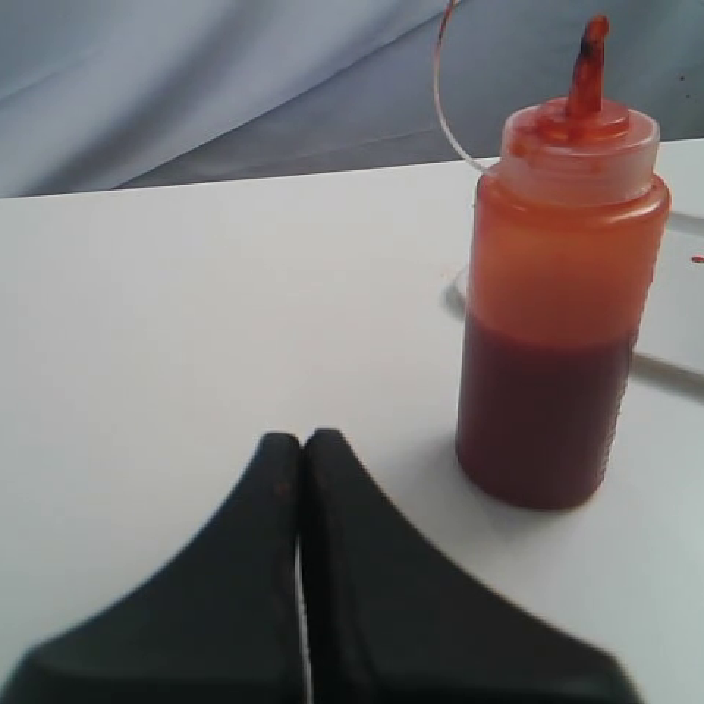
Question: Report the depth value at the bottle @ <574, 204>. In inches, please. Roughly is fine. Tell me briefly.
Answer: The bottle @ <574, 204> appears at a camera distance of 11 in.

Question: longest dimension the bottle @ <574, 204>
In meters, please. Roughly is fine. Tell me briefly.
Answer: Tip to tip, the bottle @ <574, 204> measures about 0.19 m.

